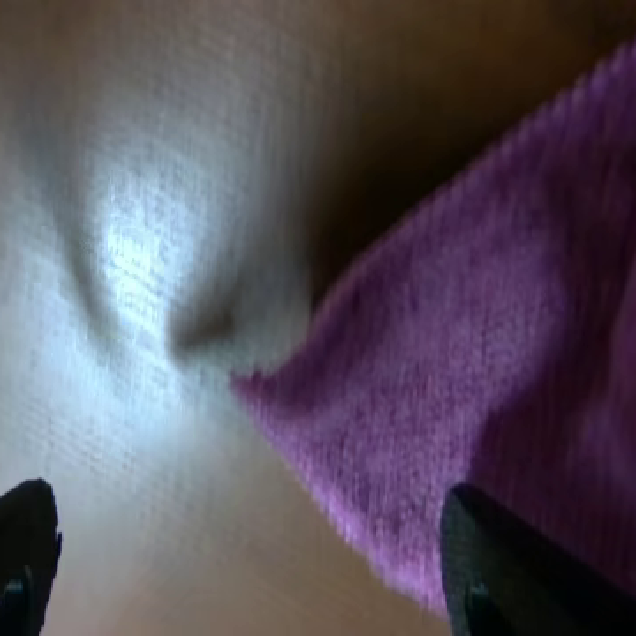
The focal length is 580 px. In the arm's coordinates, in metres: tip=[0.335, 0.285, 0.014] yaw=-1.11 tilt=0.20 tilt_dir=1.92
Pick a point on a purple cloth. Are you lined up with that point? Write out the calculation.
Purple cloth: at (553, 355)
Where the gripper would land: (268, 436)
Gap right in the picture ~ 0.047 m
Gap up in the picture ~ 0.028 m
Picture right, in the arm's axes = (cos(yaw), sin(yaw)) = (cos(-1.11), sin(-1.11)) = (0.445, -0.896)
Picture up, in the arm's axes = (-sin(yaw), cos(yaw)) = (0.896, 0.445)
Move = gap right * picture right + gap up * picture up = 0.047 * (0.445, -0.896) + 0.028 * (0.896, 0.445) = (0.046, -0.030) m
Goal = tip + move = (0.335, 0.285) + (0.046, -0.030) = (0.381, 0.255) m
Length of the move = sqrt(0.046**2 + (-0.030)**2) = 0.055 m
Lined up (within 0.02 m)? 0.055 >= 0.02, so no
